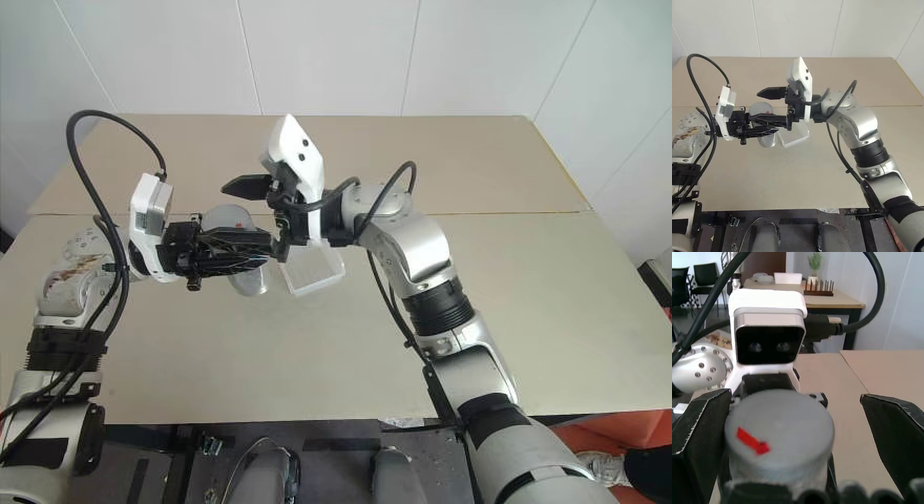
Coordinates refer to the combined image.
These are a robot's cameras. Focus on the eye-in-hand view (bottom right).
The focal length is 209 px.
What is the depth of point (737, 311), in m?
0.121
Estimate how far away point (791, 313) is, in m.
0.126
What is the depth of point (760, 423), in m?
0.087
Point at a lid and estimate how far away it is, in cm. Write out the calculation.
Location: (779, 428)
Edge pixels: (724, 430), (832, 450)
Size in the image = sqrt((832 - 724)^2 + (450 - 430)^2) = 110 px
Physical size ≈ 4.3 cm
Depth = focal length * physical size / size in the image = 209 * 4.3 / 110 = 8.2 cm
